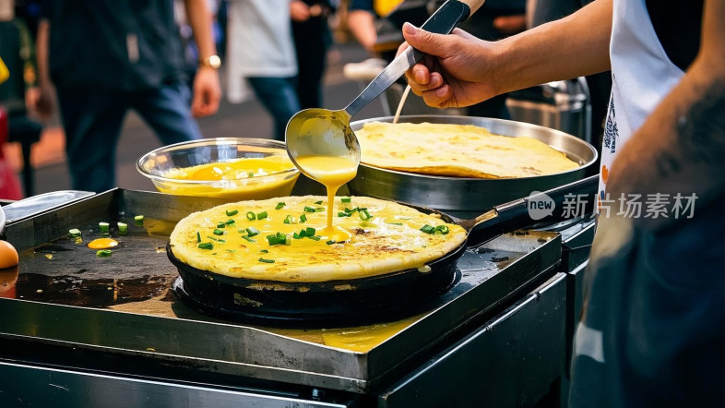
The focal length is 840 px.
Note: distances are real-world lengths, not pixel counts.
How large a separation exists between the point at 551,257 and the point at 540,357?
0.78 feet

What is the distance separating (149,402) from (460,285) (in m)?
0.67

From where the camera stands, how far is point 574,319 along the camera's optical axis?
2.13 metres

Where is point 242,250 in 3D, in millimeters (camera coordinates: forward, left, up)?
(1742, 250, -97)

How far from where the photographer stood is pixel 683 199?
121 centimetres

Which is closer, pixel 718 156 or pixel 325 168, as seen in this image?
pixel 718 156

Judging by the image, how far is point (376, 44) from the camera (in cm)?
438

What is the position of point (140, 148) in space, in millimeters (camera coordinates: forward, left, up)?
(8597, 2269, 571)

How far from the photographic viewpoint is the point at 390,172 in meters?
2.29

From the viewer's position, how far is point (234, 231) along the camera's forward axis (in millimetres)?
1907

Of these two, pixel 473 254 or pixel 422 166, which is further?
pixel 422 166

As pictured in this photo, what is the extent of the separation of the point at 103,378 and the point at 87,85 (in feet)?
9.04

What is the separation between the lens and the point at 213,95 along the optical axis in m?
4.56

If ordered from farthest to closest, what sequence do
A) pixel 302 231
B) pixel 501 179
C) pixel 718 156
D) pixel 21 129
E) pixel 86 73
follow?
pixel 21 129 > pixel 86 73 > pixel 501 179 > pixel 302 231 > pixel 718 156

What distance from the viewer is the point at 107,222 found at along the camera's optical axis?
7.37ft

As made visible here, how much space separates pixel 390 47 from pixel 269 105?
64.1 inches

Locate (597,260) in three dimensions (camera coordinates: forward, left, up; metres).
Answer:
(1.34, -0.37, -0.09)

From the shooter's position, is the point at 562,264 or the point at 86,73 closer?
the point at 562,264

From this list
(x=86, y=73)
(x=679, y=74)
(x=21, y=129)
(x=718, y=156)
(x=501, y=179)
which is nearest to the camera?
(x=718, y=156)

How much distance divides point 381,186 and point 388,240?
0.55 metres

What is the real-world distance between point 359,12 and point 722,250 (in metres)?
5.12

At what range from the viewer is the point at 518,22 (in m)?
3.98

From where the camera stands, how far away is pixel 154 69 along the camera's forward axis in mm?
4041
